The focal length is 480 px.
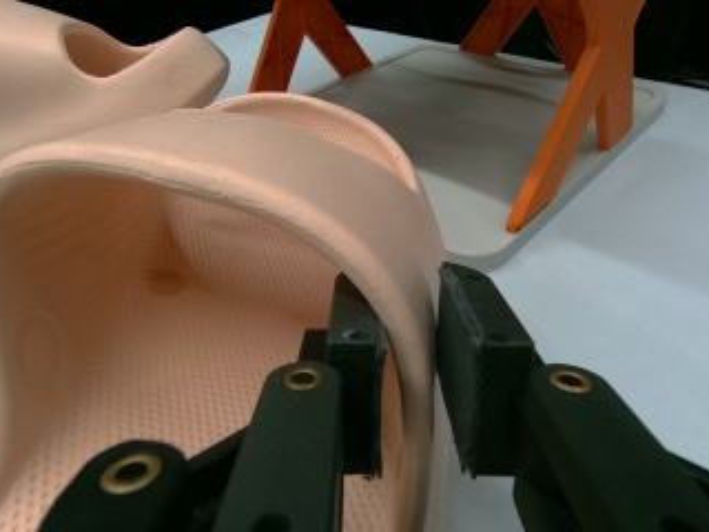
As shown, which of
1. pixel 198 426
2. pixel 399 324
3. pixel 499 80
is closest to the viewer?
pixel 399 324

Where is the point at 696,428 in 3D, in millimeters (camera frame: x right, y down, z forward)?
(123, 59, 170)

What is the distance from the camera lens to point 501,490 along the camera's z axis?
160 mm

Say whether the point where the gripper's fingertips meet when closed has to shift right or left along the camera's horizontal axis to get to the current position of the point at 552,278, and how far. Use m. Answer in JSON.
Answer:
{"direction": "right", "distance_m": 0.087}

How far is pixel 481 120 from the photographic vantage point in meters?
0.350

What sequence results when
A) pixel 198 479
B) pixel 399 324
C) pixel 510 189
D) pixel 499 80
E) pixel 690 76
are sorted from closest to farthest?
pixel 198 479, pixel 399 324, pixel 510 189, pixel 499 80, pixel 690 76

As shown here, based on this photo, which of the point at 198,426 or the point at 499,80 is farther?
the point at 499,80

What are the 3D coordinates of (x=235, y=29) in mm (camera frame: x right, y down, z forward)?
(-156, -311, 634)

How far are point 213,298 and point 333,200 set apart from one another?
11.3cm

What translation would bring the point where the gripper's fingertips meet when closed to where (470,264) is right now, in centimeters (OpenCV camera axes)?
(4.8, -0.7, 12.7)

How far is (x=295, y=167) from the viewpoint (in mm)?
85

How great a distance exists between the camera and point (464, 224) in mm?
256

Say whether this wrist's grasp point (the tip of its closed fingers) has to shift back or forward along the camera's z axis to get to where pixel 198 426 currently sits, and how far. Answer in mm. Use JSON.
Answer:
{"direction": "forward", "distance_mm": 38}

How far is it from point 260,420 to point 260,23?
69.3cm

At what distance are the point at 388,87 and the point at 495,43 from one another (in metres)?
0.115

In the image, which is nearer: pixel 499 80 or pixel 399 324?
pixel 399 324

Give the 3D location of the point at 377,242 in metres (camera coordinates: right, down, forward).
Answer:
(0.004, -0.004, 0.088)

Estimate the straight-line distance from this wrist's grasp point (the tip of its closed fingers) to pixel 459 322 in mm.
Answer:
33

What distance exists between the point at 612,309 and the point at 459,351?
0.557 ft

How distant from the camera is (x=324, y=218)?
0.258 ft

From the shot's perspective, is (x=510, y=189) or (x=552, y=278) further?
(x=510, y=189)

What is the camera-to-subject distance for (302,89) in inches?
17.72

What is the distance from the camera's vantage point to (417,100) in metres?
0.384

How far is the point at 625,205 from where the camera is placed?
27.5cm

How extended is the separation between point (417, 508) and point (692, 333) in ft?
0.576

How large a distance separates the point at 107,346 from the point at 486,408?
13.4 centimetres

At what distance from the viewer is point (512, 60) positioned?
0.434 m
